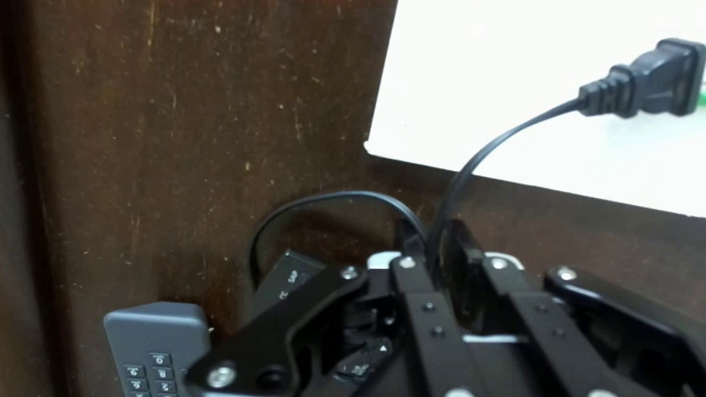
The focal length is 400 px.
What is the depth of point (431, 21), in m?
0.15
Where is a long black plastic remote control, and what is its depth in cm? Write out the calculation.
Position in the image: (155, 331)
Endpoints: (114, 361), (209, 341)
Span in the image = √((209 − 114)² + (361 − 341)²) = 97 px
True span ≈ 4.8 cm
Depth = focal length × true span / span in the image = 400 × 4.8 / 97 = 19.8 cm
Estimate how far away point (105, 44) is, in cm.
15.8
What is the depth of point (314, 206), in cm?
18.5
